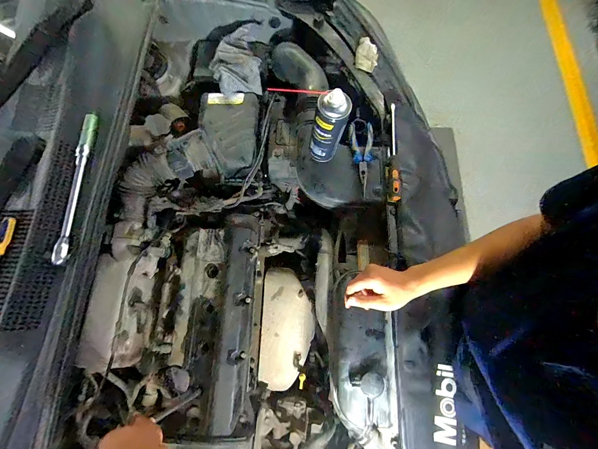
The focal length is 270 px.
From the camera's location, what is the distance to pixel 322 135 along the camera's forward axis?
53.4cm

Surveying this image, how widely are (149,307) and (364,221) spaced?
56.9cm

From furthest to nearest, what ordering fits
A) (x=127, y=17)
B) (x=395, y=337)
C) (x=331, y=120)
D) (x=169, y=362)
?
(x=127, y=17) > (x=169, y=362) > (x=395, y=337) > (x=331, y=120)

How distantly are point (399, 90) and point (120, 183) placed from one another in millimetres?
779

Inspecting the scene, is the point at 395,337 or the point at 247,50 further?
the point at 247,50

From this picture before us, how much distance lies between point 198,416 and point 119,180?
1.907 feet

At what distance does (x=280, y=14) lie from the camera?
702mm

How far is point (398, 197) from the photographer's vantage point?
1.979 ft

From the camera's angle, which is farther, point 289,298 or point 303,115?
point 289,298

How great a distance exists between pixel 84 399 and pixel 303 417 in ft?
1.726

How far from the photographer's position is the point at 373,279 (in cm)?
48.7

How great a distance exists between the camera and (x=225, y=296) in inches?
25.41

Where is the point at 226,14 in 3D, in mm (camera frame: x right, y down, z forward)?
(-200, -578, 731)

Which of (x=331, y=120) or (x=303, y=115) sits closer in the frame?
(x=331, y=120)

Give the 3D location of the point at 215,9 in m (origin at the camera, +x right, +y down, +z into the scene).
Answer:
(-0.225, -0.581, 0.720)

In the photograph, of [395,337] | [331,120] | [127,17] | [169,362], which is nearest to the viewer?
[331,120]

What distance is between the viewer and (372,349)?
1.741ft

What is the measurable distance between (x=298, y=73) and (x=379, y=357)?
2.309 feet

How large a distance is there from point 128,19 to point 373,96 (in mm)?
697

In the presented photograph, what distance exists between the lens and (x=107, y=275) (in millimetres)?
626

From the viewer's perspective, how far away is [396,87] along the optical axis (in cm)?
73.8

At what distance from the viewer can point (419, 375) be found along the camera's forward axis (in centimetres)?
51.9

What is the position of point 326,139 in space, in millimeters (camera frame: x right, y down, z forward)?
(57, -174, 541)
